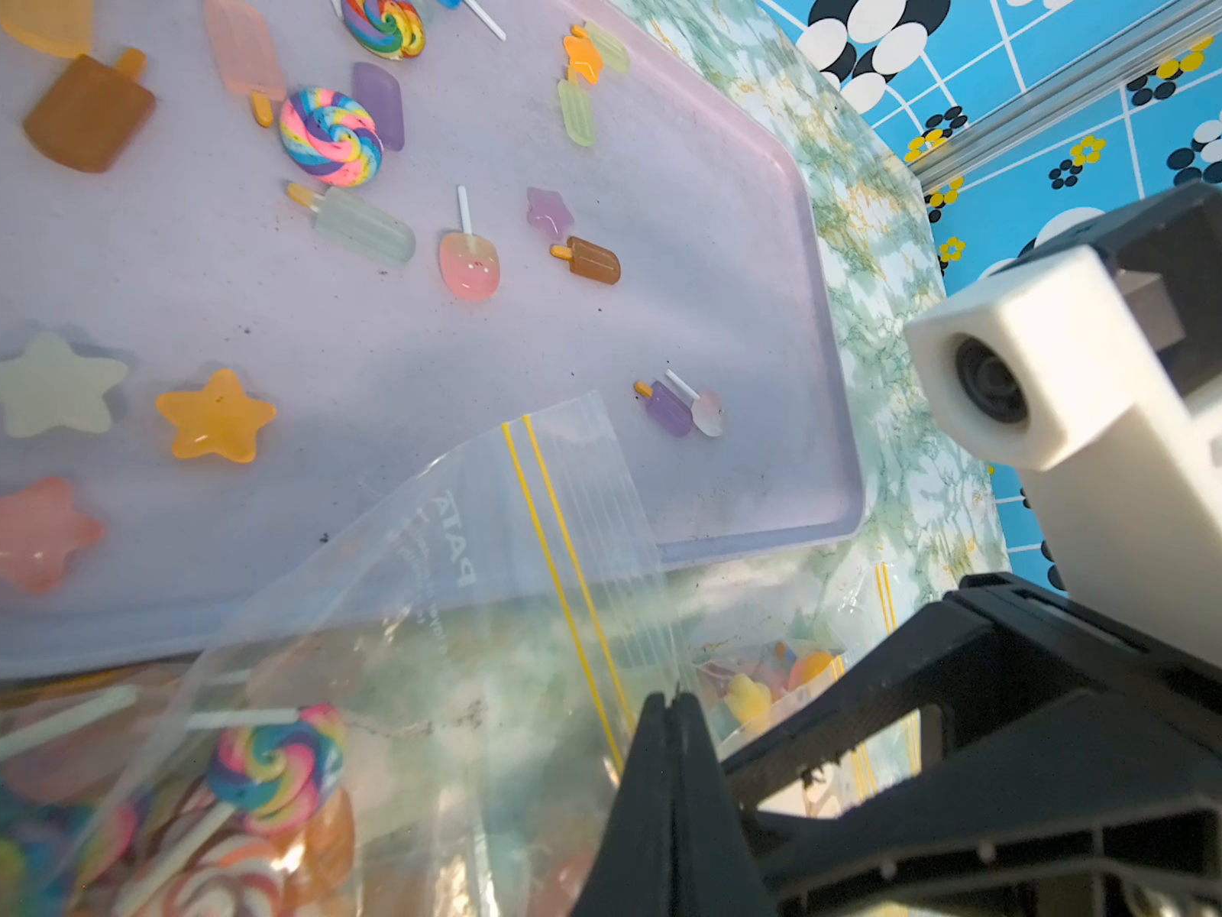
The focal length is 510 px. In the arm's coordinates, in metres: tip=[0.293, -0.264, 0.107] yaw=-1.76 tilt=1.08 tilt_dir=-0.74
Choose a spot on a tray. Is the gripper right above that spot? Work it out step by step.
Tray: pixel (165, 259)
Spot straight below the gripper: (447, 694)
Offset right in the picture ≈ -0.091 m
Offset up in the picture ≈ 0.099 m
Picture right, in the arm's axes = (cos(yaw), sin(yaw)) = (cos(-1.76), sin(-1.76)) = (-0.188, -0.982)
Picture up, in the arm's axes = (-sin(yaw), cos(yaw)) = (0.982, -0.188)
Move = offset right × picture right + offset up × picture up = -0.091 × (-0.188, -0.982) + 0.099 × (0.982, -0.188) = (0.114, 0.071) m
New position = tip + move = (0.293, -0.264) + (0.114, 0.071) = (0.407, -0.193) m
Distance to move = √(0.114² + 0.071²) = 0.134 m
Lined up (within 0.02 m)? 0.134 ≥ 0.02, so no
